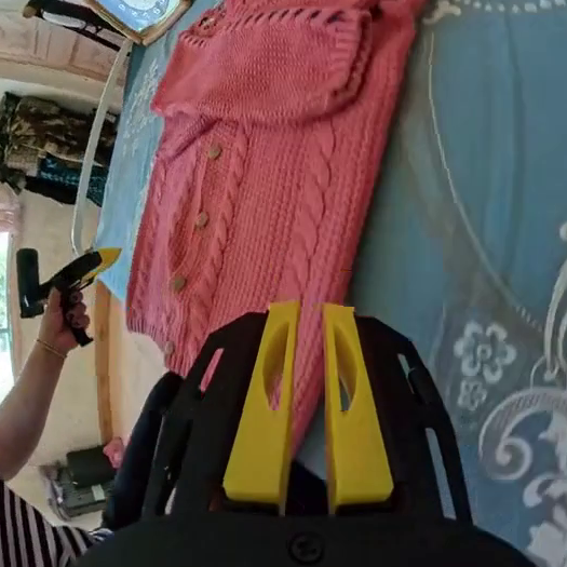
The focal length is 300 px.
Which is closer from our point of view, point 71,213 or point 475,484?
point 475,484

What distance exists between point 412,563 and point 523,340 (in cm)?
16.2

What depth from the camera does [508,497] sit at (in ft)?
0.409

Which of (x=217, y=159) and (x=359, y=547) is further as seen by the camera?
(x=217, y=159)

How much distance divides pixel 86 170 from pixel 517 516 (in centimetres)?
124.5

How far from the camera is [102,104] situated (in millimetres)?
850

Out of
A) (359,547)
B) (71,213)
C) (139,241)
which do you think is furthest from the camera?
(71,213)

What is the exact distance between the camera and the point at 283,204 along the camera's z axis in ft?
0.935

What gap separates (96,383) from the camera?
3002mm

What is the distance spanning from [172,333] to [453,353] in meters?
0.355

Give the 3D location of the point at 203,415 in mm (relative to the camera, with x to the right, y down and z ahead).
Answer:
(-21, 34, 72)

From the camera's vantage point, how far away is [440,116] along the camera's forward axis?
18.9 centimetres

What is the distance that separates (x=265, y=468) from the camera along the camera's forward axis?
2.38 inches

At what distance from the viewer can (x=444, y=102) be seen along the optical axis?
0.612 ft

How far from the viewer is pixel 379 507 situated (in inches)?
2.09

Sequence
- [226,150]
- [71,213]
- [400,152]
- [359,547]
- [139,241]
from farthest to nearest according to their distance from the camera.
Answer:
1. [71,213]
2. [139,241]
3. [226,150]
4. [400,152]
5. [359,547]

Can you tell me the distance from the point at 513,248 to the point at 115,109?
246.7 cm

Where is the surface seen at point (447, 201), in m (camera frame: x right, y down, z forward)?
(0.111, -0.059, 0.185)

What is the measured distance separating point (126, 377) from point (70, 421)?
122.9cm

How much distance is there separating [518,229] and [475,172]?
49 mm

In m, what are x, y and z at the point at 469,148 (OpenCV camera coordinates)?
(0.125, -0.097, 0.174)

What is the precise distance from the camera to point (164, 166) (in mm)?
520

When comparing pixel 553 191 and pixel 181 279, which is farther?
pixel 181 279
